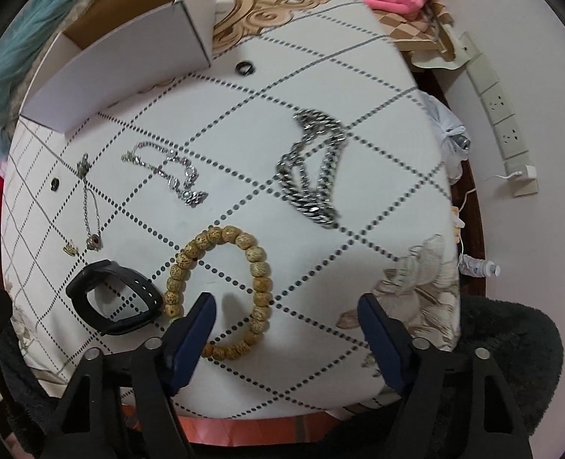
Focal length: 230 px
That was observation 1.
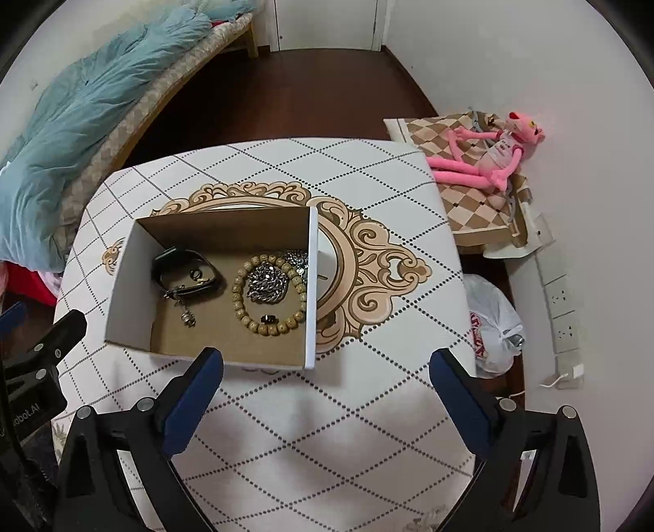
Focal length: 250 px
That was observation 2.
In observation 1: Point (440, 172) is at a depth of 5.1 inches.
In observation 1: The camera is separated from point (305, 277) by 5.2 inches.
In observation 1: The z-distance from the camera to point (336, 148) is 5.3 inches.
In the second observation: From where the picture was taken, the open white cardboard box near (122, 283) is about 6.7 inches away.
